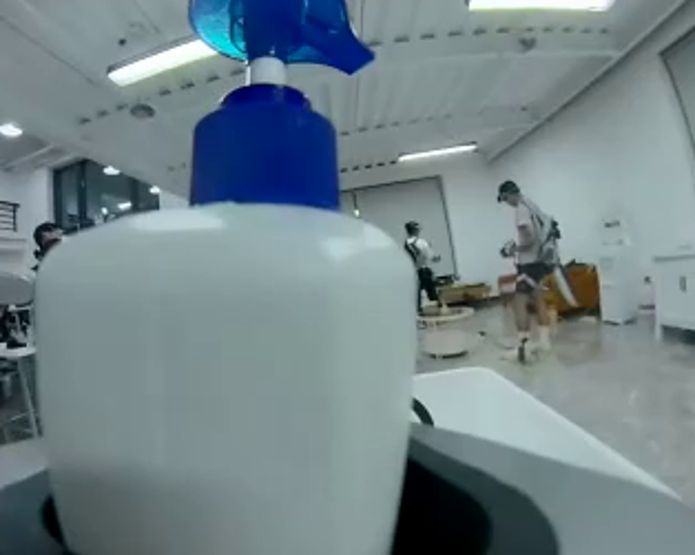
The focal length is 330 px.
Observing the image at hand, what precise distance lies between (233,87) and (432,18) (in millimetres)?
1774

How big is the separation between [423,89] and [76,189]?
8492mm

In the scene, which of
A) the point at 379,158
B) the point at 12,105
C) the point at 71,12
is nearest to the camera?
the point at 71,12

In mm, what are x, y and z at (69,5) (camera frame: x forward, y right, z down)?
(1183, -1575, -1671)

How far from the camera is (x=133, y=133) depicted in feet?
9.886

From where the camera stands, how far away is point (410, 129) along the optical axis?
15.112 ft

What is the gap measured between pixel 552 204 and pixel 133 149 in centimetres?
571.8

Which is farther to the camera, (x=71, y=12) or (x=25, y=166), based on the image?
(x=25, y=166)

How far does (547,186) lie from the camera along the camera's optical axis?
4.591 metres

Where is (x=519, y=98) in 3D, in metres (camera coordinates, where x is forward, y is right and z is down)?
(4.040, 2.363, -2.287)

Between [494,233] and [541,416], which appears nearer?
[541,416]

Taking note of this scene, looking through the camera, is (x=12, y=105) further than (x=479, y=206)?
No

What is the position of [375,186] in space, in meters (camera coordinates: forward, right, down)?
(6.168, 0.544, -1.670)

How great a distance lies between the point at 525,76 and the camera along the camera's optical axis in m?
3.424

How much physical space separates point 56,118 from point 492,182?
6.424 m

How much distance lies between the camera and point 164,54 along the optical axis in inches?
63.23

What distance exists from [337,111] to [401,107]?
2.696 feet

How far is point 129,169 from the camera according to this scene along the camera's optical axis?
3631mm

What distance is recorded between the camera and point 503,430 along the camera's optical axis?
0.967 metres

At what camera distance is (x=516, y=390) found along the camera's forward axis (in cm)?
114.5

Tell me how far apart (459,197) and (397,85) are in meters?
3.067

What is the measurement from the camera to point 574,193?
13.530 ft

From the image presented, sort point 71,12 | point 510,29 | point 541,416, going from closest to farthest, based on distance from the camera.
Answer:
point 541,416 < point 71,12 < point 510,29
